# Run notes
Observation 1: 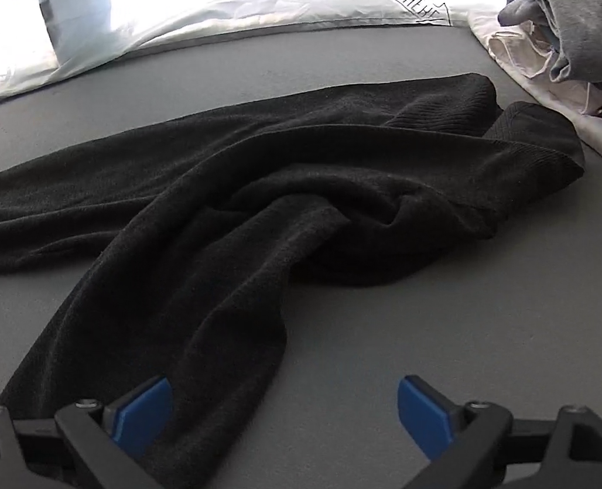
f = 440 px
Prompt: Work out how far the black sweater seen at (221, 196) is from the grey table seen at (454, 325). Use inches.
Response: 5.7 inches

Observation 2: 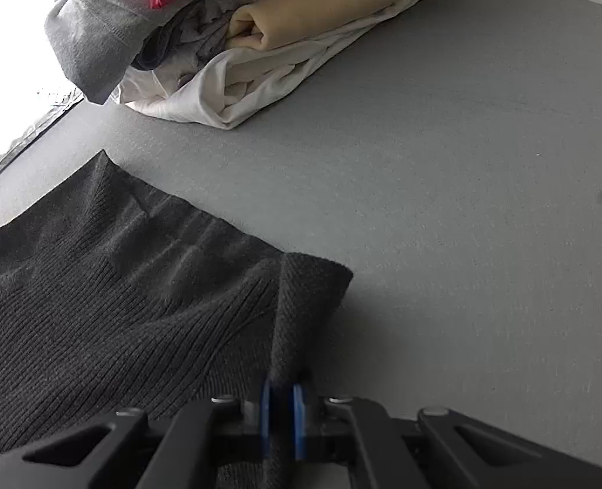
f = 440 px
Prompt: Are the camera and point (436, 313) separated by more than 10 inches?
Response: nope

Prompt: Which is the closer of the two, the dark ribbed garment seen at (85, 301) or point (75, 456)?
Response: point (75, 456)

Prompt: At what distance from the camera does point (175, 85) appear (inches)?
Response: 13.4 inches

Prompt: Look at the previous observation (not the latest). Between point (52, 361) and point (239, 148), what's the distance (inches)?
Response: 6.1 inches

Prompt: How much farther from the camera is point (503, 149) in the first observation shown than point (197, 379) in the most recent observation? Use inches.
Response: 3.8 inches

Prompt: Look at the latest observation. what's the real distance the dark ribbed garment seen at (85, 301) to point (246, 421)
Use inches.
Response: 6.7 inches

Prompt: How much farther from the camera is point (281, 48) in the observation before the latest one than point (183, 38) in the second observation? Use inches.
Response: 6.5 inches

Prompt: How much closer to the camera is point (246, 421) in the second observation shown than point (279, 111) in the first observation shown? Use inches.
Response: 10.2 inches

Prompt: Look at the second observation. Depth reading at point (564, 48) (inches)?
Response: 10.3 inches

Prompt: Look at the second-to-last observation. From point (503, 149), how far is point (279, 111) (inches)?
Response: 7.2 inches

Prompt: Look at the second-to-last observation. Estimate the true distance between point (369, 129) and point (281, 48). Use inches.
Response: 10.3 inches

